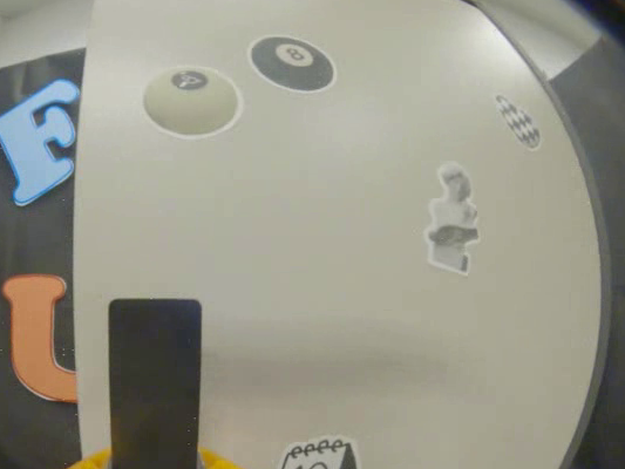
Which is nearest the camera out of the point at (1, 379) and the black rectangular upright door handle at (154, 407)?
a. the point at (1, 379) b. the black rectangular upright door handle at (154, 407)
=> b
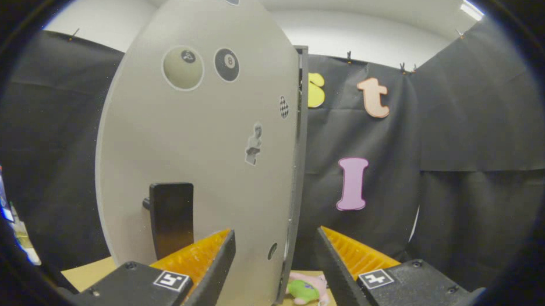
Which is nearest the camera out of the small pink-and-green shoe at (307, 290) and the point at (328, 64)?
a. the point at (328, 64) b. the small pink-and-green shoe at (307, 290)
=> b
